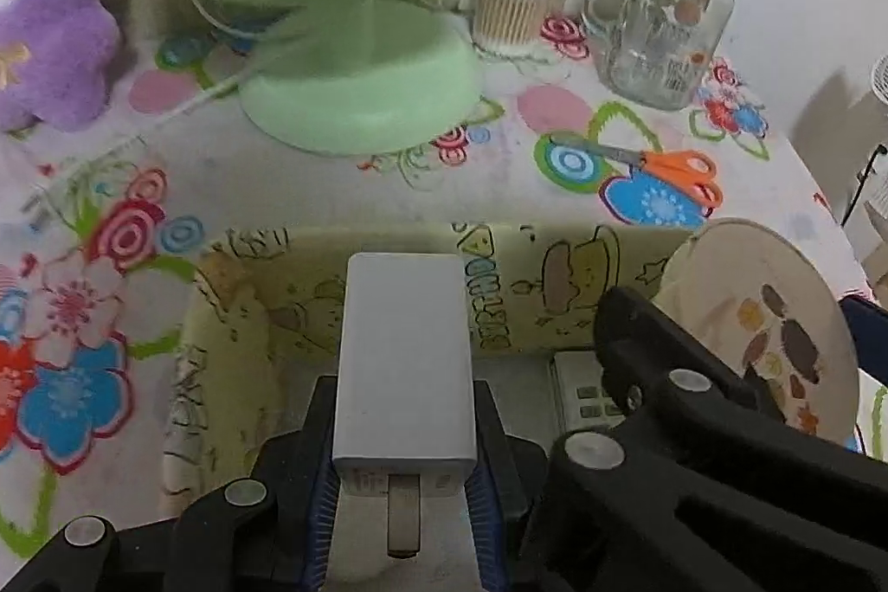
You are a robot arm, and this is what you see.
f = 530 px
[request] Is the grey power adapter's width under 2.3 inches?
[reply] Yes.
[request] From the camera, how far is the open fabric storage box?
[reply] 6.8 inches.
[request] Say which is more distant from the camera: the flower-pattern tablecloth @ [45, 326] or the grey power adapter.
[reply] The flower-pattern tablecloth.
